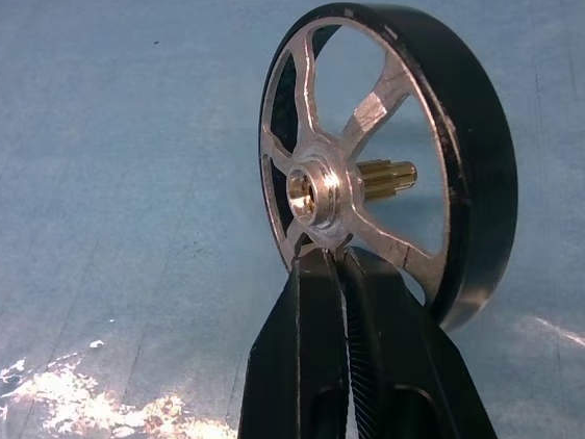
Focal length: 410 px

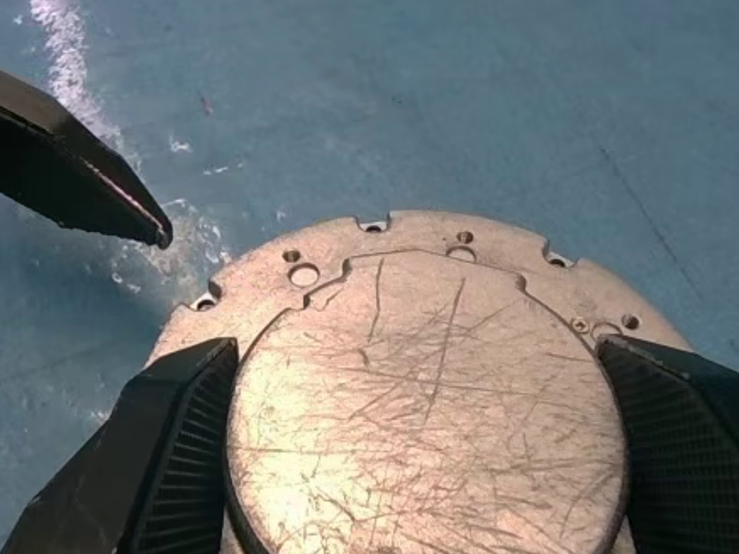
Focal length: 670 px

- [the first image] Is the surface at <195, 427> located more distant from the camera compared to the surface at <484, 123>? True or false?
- true
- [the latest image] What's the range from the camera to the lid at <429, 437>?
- around 9 cm
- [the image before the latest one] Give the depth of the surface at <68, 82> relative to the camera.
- around 24 cm
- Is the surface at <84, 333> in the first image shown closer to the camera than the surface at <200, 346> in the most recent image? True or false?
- false
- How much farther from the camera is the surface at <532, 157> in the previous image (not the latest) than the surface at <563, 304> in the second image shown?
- 5 cm
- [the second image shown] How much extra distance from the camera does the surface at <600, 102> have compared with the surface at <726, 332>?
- around 6 cm
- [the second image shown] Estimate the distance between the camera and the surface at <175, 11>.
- around 25 cm
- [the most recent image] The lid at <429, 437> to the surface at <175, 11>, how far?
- around 22 cm
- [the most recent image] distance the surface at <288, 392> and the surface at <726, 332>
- around 13 cm
